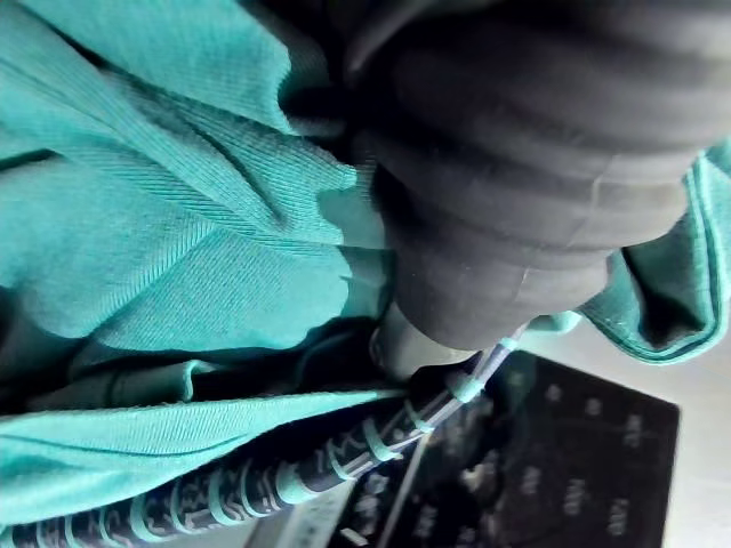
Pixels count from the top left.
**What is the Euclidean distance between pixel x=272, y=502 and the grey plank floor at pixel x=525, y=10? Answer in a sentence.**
There isn't a grey plank floor in this view.

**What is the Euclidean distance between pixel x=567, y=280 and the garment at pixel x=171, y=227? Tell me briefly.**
Somewhere around 78 millimeters.

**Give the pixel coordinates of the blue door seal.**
I don't see any blue door seal in this image.

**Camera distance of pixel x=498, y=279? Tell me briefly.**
65 millimeters.

